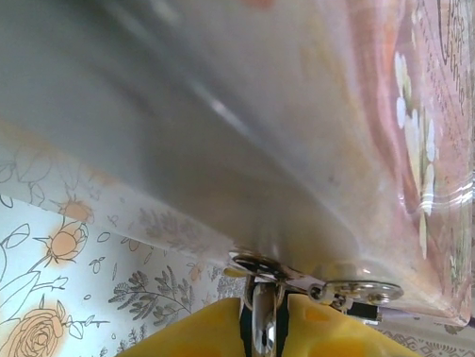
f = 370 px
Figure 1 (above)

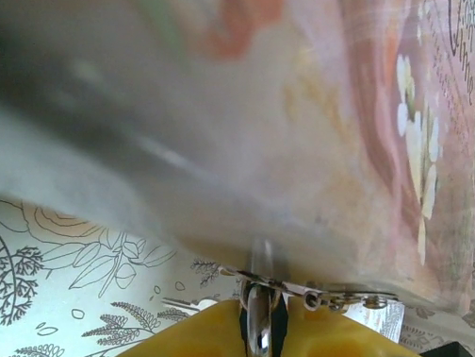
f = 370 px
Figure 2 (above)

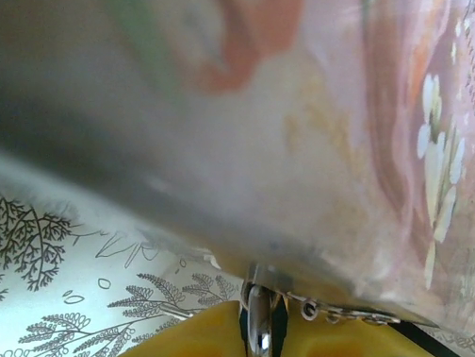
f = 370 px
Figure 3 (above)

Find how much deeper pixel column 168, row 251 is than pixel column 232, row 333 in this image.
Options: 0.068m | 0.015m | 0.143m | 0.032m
0.068m
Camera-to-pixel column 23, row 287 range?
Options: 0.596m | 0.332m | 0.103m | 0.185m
0.103m
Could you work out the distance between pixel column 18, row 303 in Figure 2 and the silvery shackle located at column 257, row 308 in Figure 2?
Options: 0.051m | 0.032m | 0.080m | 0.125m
0.080m
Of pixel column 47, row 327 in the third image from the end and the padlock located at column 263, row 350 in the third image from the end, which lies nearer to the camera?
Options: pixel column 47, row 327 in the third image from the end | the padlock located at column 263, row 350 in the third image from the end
the padlock located at column 263, row 350 in the third image from the end
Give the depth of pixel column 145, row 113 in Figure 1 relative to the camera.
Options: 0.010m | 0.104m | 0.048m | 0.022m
0.048m
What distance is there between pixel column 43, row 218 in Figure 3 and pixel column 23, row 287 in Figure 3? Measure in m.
0.020m
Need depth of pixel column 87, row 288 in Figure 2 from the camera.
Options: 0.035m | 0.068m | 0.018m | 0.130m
0.130m
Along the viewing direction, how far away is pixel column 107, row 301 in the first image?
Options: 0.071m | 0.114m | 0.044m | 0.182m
0.182m
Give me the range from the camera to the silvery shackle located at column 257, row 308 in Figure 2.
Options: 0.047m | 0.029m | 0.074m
0.074m
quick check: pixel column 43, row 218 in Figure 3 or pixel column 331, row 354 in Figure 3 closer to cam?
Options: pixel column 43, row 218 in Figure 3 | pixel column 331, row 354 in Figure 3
pixel column 331, row 354 in Figure 3
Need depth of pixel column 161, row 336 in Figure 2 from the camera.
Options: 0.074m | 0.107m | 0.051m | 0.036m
0.074m
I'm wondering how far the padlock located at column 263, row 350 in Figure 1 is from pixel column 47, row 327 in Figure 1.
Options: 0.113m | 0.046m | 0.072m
0.113m
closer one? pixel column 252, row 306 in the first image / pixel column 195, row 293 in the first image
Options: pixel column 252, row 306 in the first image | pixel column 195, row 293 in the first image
pixel column 252, row 306 in the first image
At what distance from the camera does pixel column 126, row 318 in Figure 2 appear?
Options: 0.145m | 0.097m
0.145m
